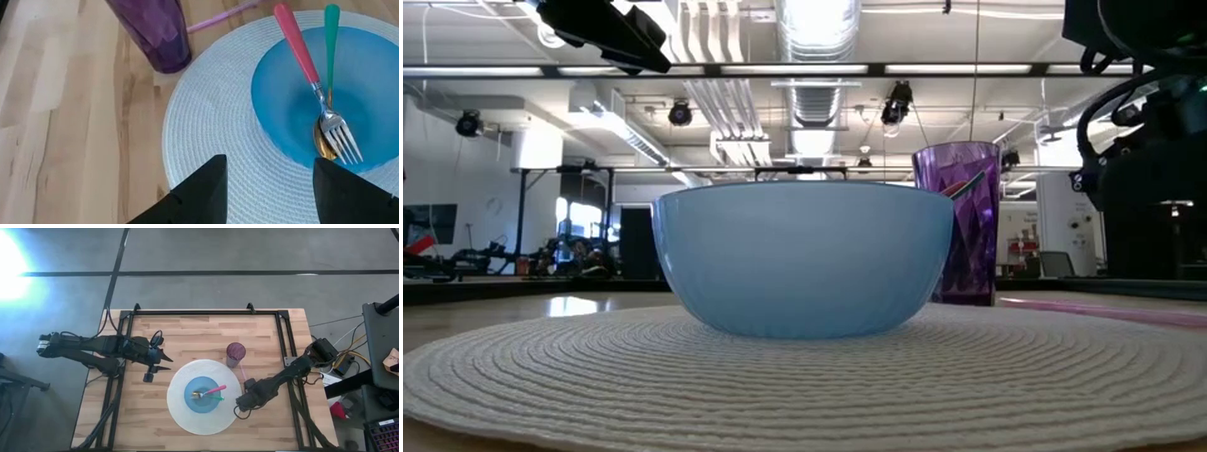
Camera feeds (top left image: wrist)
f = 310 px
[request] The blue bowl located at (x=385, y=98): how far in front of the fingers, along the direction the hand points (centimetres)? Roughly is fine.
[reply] 23
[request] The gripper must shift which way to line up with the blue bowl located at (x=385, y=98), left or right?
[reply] right
